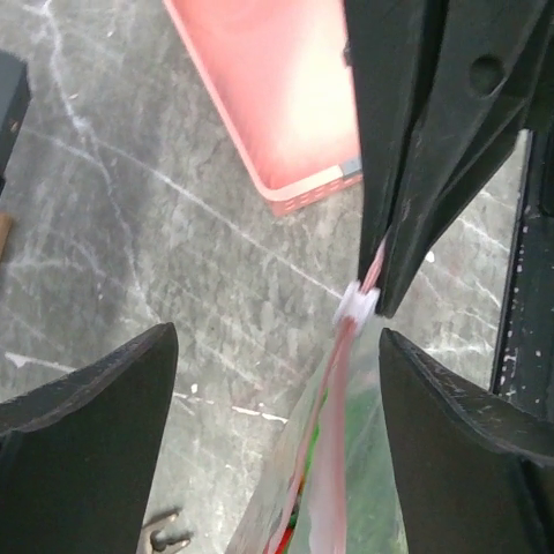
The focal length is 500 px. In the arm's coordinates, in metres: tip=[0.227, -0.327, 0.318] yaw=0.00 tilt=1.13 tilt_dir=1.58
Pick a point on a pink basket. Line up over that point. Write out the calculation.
Pink basket: at (264, 45)
Where the gripper would land: (299, 380)
Error right in the picture ≈ -0.037 m
Error up in the picture ≈ 0.332 m
Picture right, in the arm's axes = (cos(yaw), sin(yaw)) = (cos(0.00), sin(0.00)) = (1.000, 0.000)
Picture up, in the arm's axes = (-sin(yaw), cos(yaw)) = (0.000, 1.000)
Move = error right × picture right + error up × picture up = -0.037 × (1.000, 0.000) + 0.332 × (0.000, 1.000) = (-0.037, 0.332) m
Goal = tip + move = (0.227, -0.327) + (-0.037, 0.332) = (0.190, 0.005) m
Length of the move = √((-0.037)² + 0.332²) = 0.334 m
Lined up to begin with (within 0.02 m)? 0.334 ≥ 0.02, so no
